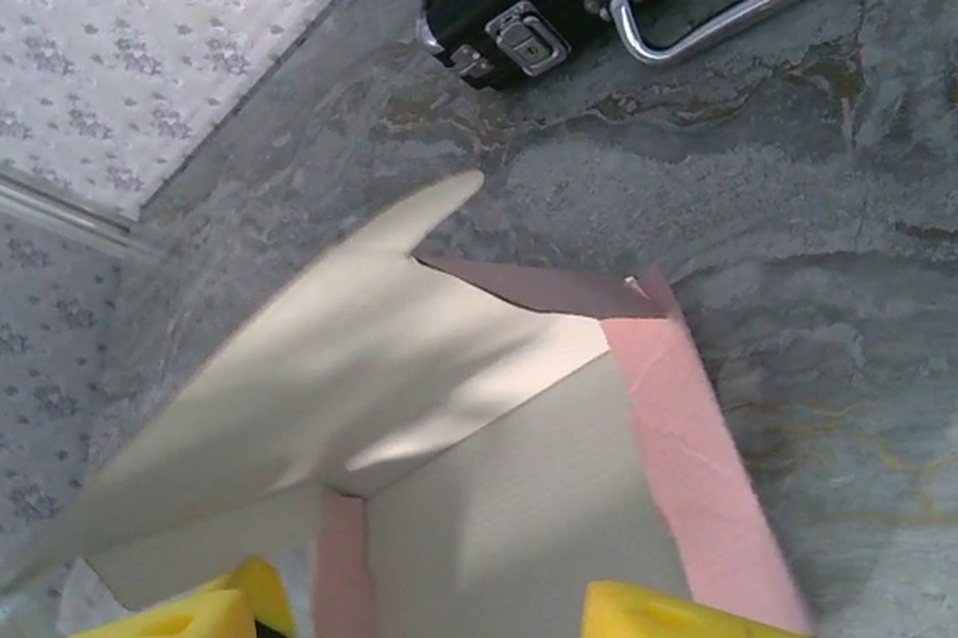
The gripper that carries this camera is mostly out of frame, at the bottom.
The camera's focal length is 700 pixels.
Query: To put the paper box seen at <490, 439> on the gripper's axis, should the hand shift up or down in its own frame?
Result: For pointing at the paper box seen at <490, 439>, the required vertical shift in the gripper's own frame is down.
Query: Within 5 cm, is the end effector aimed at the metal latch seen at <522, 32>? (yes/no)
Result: No.
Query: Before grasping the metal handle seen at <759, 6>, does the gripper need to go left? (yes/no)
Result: No.
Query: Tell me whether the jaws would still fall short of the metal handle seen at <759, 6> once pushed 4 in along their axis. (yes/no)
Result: Yes.
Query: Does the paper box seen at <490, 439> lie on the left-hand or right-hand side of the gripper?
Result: Right for the paper box seen at <490, 439>.
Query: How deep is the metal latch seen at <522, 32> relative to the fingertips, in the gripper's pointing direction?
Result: Roughly 30.2 cm ahead of the tips.
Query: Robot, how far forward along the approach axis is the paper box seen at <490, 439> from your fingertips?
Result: 21.0 cm or so.
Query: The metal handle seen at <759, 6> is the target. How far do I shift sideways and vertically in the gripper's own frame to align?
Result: Move the gripper 14.1 cm to the right and 8.2 cm up.
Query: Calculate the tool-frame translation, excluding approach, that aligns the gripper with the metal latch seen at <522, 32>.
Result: The alignment correction needed for the metal latch seen at <522, 32> in the gripper's own frame is 5.4 cm to the right and 7.2 cm up.
